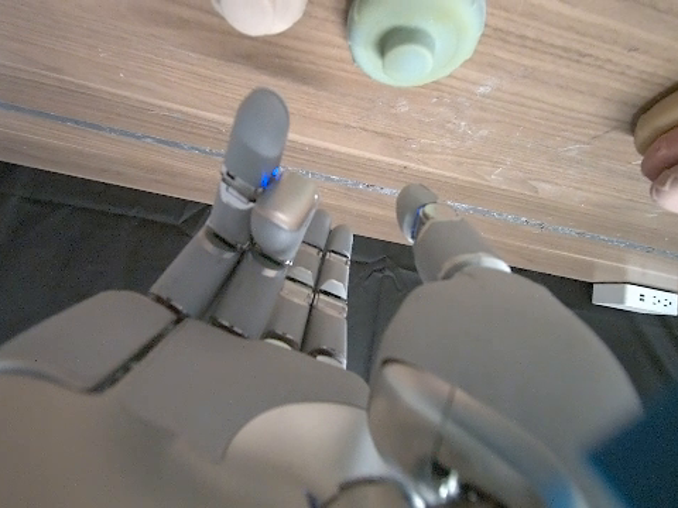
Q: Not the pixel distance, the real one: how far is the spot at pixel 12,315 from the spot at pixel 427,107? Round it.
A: About 71 centimeters
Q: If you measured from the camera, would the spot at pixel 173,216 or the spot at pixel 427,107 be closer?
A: The spot at pixel 427,107
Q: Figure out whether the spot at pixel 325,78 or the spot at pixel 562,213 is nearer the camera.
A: The spot at pixel 325,78
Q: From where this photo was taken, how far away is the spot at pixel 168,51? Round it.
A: About 21 centimeters
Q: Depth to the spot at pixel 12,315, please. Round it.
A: About 49 centimeters
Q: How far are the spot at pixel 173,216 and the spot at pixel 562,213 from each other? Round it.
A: About 60 centimeters
